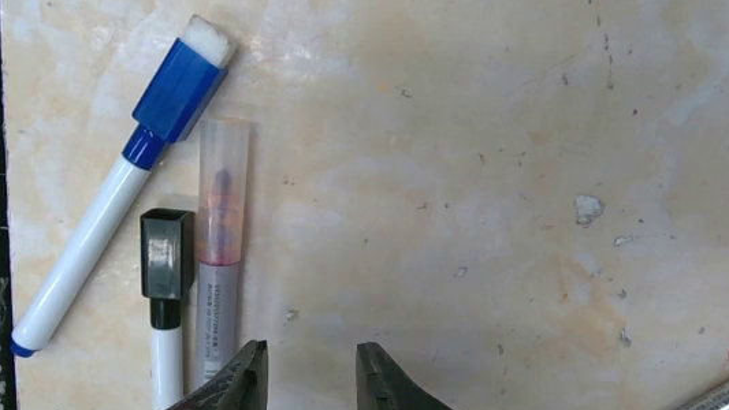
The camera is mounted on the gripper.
Lateral offset direction of the blue-capped pen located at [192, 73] relative to the TCP: left or right? Format: JSON
Answer:
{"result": "left"}
Please tell me the depth of the blue-capped pen as seen from the camera. Measure in inches. No need to be exact. Format: JSON
Answer:
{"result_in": 5}
